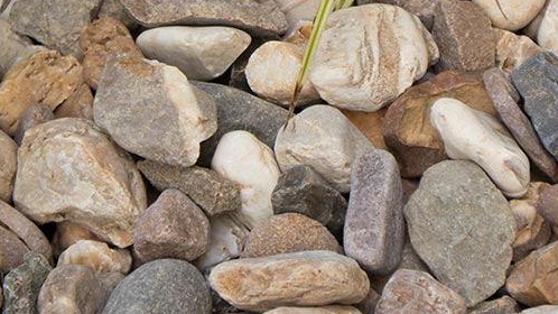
the pale quartz stone at pixel column 290, row 280 z distance from camera = 0.481 m
distance between the pale quartz stone at pixel column 290, row 280 and the spot at pixel column 163, row 313 = 0.038 m
farther from viewpoint the spot at pixel column 163, row 313 vs the spot at pixel column 288, row 5 = The spot at pixel column 288, row 5
the spot at pixel column 235, row 34 distance to camera = 0.555 m
depth of the spot at pixel column 387, row 99 = 0.547 m
